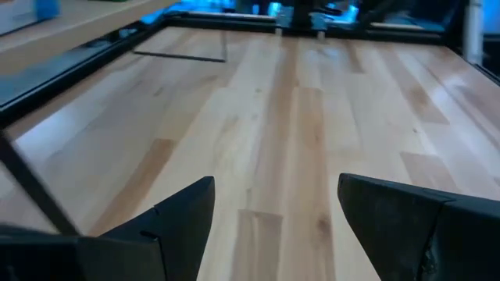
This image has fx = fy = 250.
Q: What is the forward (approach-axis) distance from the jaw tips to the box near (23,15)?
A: 78 mm.
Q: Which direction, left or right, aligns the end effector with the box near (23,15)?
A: Left.
